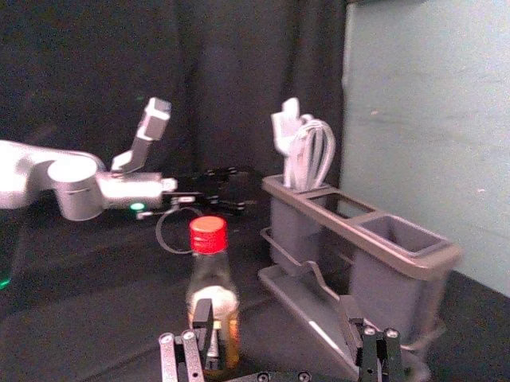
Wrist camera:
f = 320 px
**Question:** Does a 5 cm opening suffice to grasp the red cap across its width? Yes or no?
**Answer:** Yes.

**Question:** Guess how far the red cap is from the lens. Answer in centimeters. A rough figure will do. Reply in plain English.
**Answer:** The depth of the red cap is 26 cm.

